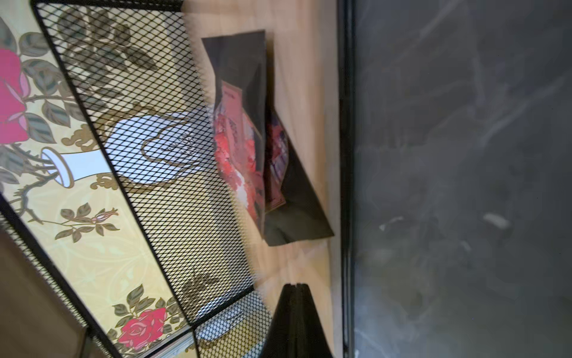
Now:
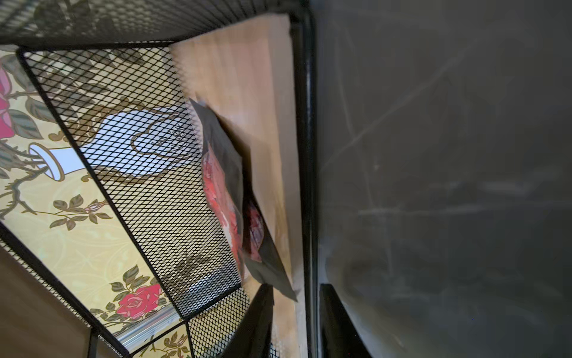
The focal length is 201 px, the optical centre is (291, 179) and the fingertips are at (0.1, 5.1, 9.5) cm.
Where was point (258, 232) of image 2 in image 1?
[281, 160]
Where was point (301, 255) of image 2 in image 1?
[337, 162]
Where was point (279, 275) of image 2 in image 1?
[309, 207]
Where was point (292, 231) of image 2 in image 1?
[328, 126]
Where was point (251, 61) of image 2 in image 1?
out of view
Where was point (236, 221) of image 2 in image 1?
[254, 152]
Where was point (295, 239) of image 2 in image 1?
[330, 138]
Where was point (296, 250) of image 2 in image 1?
[330, 155]
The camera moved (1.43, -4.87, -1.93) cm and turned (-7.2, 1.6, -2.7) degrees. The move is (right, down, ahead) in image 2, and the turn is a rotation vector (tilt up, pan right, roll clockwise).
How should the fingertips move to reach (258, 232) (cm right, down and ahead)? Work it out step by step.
Match in image 1: (281, 160)
Lens distortion: small
Corrected for the turn = (281, 160) rotated by (7.2, -1.6, 2.7) degrees = (277, 133)
Shift in y = 133 - 232 = -99 px
Pixels from centre = 133 - 179 = -46 px
Depth = (focal length · move down - pixels from centre · move ahead) / shift = (201 · (-4.87) - (-46) · (-1.93)) / (-99) = (-978.87 - 88.78) / (-99) = -1067.65 / (-99) = 10.8 cm
Right of the camera ≈ -1.8 cm
Down from the camera ≈ 2.6 cm
Offset = (right, down, depth) - fingertips = (-1.8, 2.6, 10.8) - (0.1, 5.1, 9.5) = (-1.9, -2.5, 1.3) cm
Would closing now pinch that exact spot? no
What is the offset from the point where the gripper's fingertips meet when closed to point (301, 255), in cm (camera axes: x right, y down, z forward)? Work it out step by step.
Match in image 1: (337, 162)
Lens distortion: small
Corrected for the turn = (337, 162) rotated by (7.2, -1.6, 2.7) degrees = (333, 138)
Shift in y = 138 - 255 = -117 px
Pixels from centre = 138 - 179 = -41 px
Depth = (focal length · move down - pixels from centre · move ahead) / shift = (201 · (-4.87) - (-41) · (-1.93)) / (-117) = (-978.87 - 79.13) / (-117) = -1058 / (-117) = 9.0 cm
Right of the camera ≈ 0.5 cm
Down from the camera ≈ 3.2 cm
Offset = (right, down, depth) - fingertips = (0.5, 3.2, 9.0) - (0.1, 5.1, 9.5) = (0.4, -1.9, -0.5) cm
Would closing now pinch that exact spot? no
